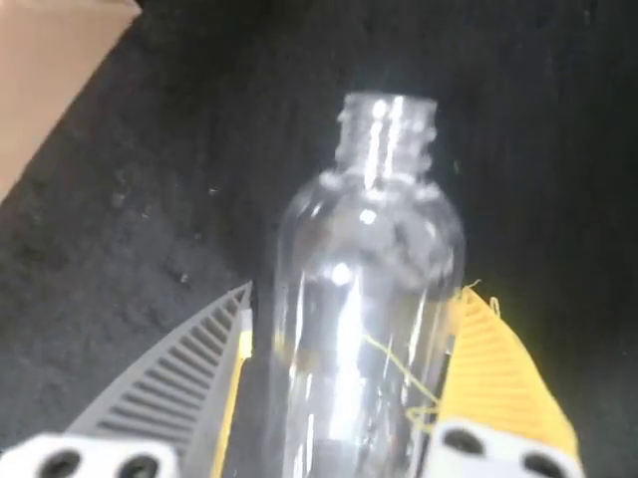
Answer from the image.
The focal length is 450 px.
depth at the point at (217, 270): 0.135 metres
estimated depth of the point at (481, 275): 0.134 metres
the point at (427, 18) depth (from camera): 0.110 metres
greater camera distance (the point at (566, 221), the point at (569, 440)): The point at (566, 221)
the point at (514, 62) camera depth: 0.113 metres
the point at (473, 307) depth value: 0.116 metres
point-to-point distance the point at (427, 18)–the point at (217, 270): 0.088 metres
